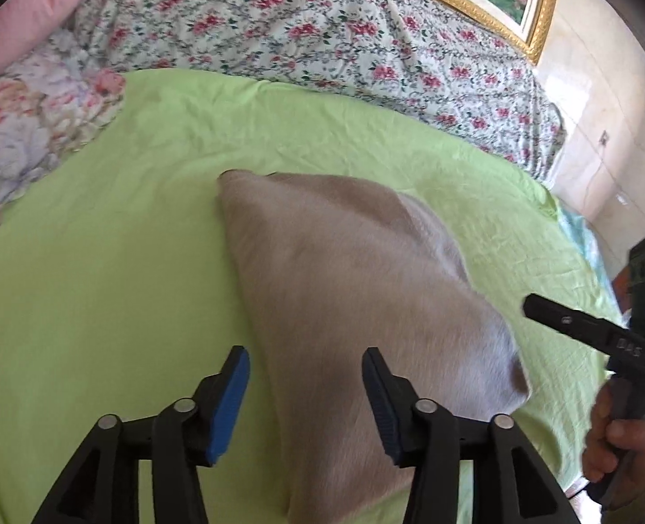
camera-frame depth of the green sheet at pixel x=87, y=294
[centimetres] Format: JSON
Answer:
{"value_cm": 16.7}
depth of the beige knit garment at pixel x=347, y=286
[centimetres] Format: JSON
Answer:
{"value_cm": 17.0}
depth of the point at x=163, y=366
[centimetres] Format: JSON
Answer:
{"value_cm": 15.3}
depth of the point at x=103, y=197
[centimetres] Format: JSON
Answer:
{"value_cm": 24.1}
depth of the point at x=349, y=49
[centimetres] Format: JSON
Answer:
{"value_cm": 39.4}
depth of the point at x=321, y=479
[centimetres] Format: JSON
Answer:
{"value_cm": 10.4}
